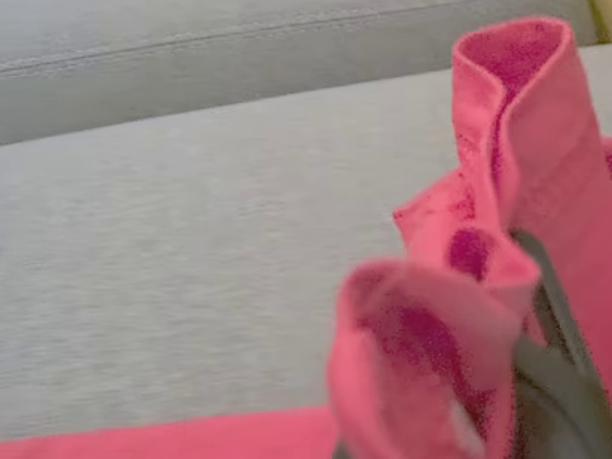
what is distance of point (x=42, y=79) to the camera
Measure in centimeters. 47.3 cm, roughly.
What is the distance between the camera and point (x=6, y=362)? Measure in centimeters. Maybe 24.7 cm.
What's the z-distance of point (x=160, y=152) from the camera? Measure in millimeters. I'd say 326 mm.
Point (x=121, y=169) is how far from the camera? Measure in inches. The depth is 12.6 in.
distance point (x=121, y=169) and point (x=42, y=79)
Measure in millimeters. About 183 mm apart.
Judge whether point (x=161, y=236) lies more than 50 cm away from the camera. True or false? False.
